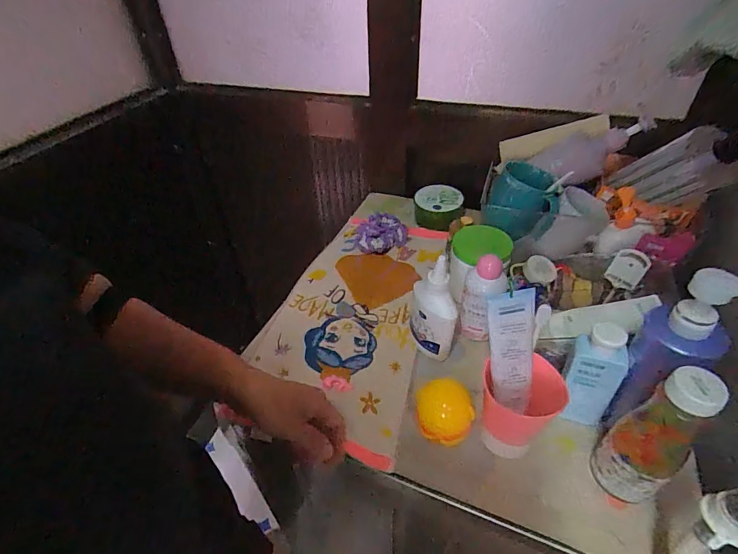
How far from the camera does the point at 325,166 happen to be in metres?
0.97

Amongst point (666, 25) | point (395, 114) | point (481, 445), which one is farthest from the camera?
point (395, 114)

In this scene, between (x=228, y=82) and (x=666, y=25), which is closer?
(x=666, y=25)

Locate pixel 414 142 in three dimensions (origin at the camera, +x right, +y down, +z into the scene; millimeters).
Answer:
(102, -306, 905)

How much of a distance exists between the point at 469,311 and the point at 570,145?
1.208ft

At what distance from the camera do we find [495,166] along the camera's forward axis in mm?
747

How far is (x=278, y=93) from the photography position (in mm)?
934

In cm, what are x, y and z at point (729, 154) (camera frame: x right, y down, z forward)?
(47.3, -16.1, 52.3)

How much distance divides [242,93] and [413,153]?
0.42 meters

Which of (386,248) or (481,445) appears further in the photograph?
(386,248)

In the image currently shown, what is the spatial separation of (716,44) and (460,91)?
0.40 metres

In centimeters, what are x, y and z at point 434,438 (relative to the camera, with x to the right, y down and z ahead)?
(7.9, 19.4, 48.0)

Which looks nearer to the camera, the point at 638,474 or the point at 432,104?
the point at 638,474

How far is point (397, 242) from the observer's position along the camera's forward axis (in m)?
0.81

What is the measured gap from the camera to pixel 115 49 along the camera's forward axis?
65.9cm

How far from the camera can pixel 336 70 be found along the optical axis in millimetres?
731

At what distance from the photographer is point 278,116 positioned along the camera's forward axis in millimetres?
929

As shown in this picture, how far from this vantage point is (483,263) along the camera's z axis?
21.56 inches

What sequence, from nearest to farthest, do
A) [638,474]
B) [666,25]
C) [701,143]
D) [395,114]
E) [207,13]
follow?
[638,474]
[701,143]
[666,25]
[207,13]
[395,114]

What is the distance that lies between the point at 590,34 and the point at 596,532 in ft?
2.62

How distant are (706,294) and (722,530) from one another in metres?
0.19

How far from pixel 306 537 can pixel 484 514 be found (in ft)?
2.79

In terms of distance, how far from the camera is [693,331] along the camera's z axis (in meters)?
0.39
